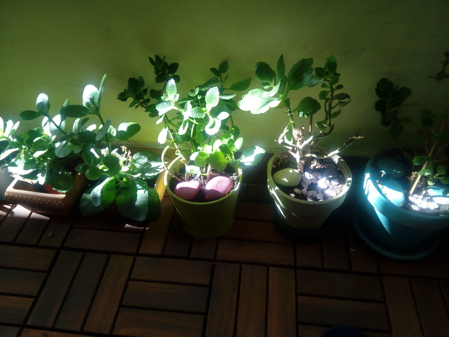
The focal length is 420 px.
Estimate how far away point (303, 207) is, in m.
0.717
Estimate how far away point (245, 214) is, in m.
0.886
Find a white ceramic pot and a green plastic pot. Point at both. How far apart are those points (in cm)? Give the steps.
White ceramic pot: pixel (303, 208), depth ≈ 72.0 cm
Green plastic pot: pixel (204, 211), depth ≈ 74.6 cm
Gap across the image ≈ 17.2 cm
Depth gap = 74.6 − 72.0 = 2.6 cm
Total distance = √(gap across the image² + depth gap²) = √(17.2² + 2.6²) = 17.4 cm
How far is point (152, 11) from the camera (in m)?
0.693
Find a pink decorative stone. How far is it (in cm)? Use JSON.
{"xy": [218, 187], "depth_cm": 74.7}
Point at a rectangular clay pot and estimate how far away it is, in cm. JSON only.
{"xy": [45, 199], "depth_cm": 83.7}
